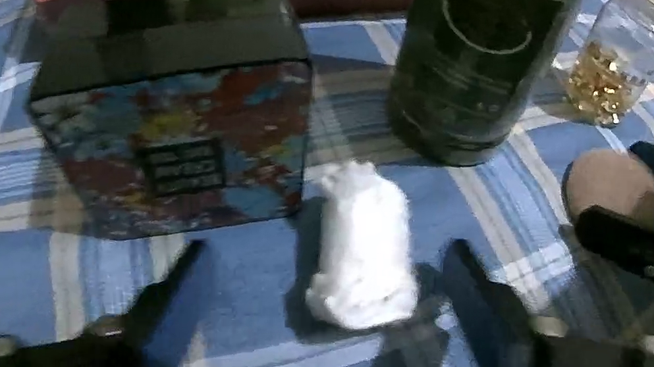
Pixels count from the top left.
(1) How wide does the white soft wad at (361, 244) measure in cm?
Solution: approx. 2.7 cm
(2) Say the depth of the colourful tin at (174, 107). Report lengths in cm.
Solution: approx. 8.7 cm
